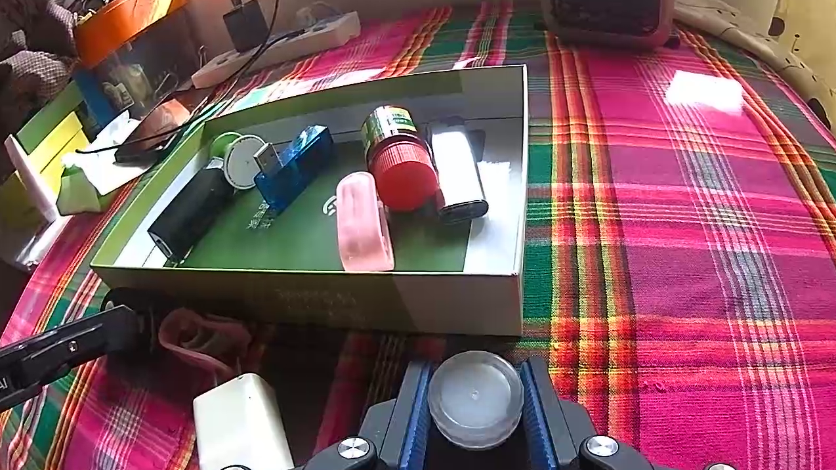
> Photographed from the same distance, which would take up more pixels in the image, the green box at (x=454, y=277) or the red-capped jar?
the green box
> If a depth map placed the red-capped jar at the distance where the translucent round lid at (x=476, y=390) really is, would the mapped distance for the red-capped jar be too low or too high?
too low
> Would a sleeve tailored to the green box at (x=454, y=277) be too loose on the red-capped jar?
yes
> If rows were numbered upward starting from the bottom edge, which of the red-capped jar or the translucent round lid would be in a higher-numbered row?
the red-capped jar
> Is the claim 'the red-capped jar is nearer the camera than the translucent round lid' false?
yes
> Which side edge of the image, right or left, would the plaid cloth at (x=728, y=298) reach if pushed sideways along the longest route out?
left
